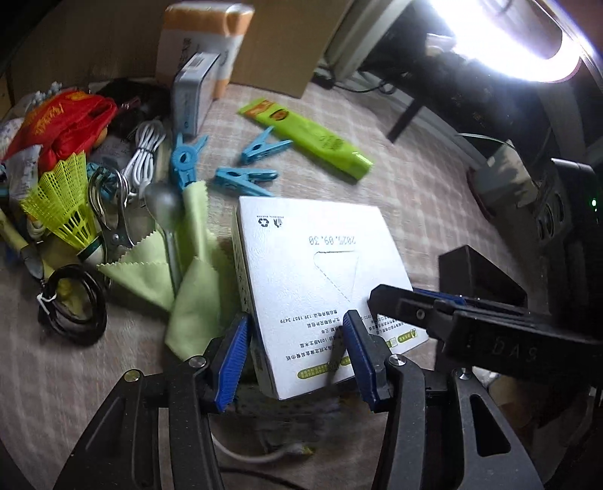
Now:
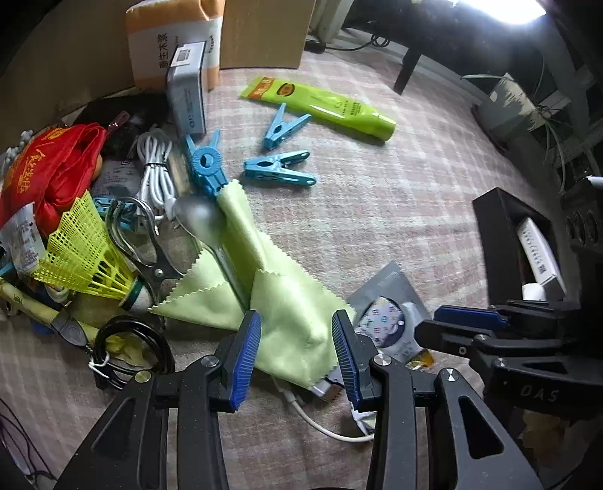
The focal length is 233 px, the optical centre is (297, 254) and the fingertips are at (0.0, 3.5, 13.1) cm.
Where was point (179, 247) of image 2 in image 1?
[141, 226]
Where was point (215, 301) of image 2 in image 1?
[151, 276]
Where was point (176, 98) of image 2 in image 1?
[178, 99]
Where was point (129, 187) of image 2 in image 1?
[119, 163]
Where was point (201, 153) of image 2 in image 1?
[183, 150]
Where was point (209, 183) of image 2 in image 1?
[181, 177]
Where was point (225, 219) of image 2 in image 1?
[184, 212]
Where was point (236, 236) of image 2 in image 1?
[187, 229]
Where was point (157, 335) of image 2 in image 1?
[99, 292]
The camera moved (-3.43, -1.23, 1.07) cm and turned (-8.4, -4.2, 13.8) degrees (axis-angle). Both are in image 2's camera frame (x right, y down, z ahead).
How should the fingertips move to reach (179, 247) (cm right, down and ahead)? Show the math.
Match in image 1: (141, 226)
Lens distortion: too large to triangulate
Depth ~ 15.3 cm
Right of the camera ~ -8.6 cm
Down from the camera ~ -0.5 cm
Offset = (right, down, depth) - fingertips = (-8.6, -0.5, 15.3) - (0.0, 3.5, 13.1) = (-8.6, -4.0, 2.2) cm
Between the fingers? no
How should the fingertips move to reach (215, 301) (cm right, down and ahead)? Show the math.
Match in image 1: (151, 276)
Lens distortion: too large to triangulate
Depth ~ 13.2 cm
Right of the camera ~ -4.9 cm
Down from the camera ~ 2.8 cm
Offset = (right, down, depth) - fingertips = (-4.9, 2.8, 13.2) - (0.0, 3.5, 13.1) = (-4.9, -0.7, 0.1) cm
Between the fingers? maybe
